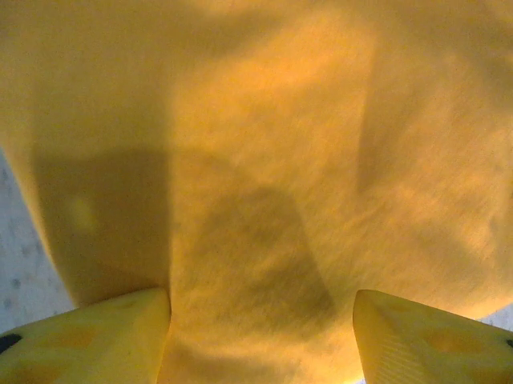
- distance camera the yellow cloth near column 284, row 156
- about 110 mm
- From the gripper's perspective, how far above or below its aim is the yellow cloth near column 284, row 156?
- up 34 mm
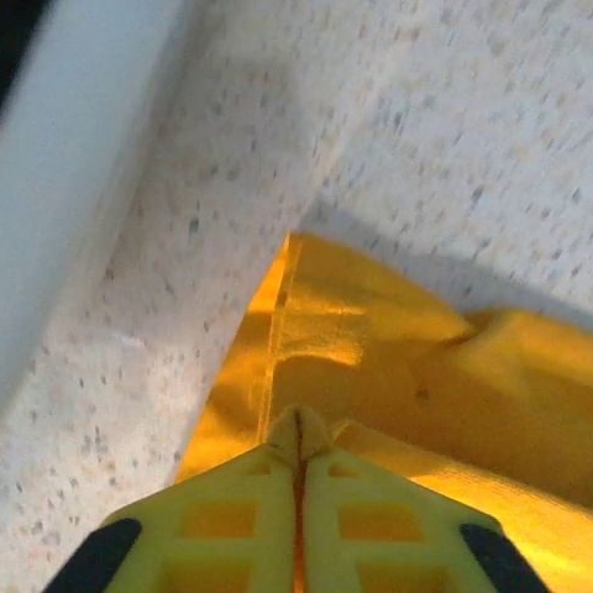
- distance camera the yellow cloth near column 535, row 420
- about 142 mm
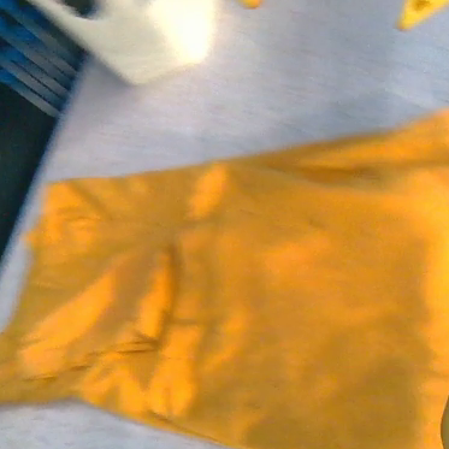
- distance camera the yellow cloth near column 265, row 303
- about 315 mm
